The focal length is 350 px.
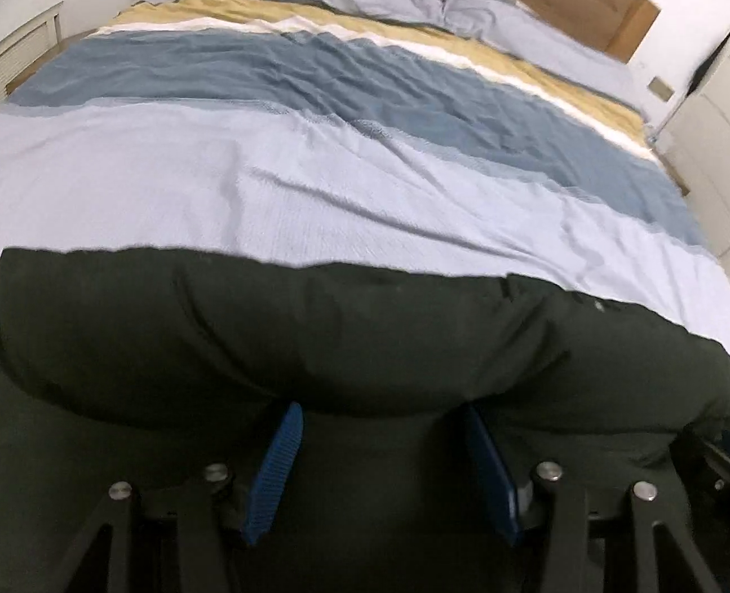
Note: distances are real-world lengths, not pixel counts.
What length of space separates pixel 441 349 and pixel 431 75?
545 millimetres

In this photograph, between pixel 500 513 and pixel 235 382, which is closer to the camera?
pixel 500 513

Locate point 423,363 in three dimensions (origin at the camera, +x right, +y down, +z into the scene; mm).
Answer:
(18, 21, 105)

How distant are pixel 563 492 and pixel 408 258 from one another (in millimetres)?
235

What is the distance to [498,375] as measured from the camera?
10.8 centimetres

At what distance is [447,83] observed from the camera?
48.2 cm

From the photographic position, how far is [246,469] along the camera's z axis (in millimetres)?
75

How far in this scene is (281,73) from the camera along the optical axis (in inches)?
16.13

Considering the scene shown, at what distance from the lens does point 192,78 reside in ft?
1.24

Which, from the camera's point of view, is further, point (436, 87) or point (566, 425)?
point (436, 87)

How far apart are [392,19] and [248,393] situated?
885 millimetres

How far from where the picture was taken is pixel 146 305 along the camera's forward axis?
3.93 inches

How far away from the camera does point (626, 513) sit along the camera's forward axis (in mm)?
52

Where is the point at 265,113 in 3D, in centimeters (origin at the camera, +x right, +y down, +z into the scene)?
(-11.9, -21.5, 35.5)

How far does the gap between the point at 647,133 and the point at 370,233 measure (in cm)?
158.9

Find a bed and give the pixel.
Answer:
(331, 176)

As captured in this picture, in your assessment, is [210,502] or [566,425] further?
[566,425]

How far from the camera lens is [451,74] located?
51.1 centimetres
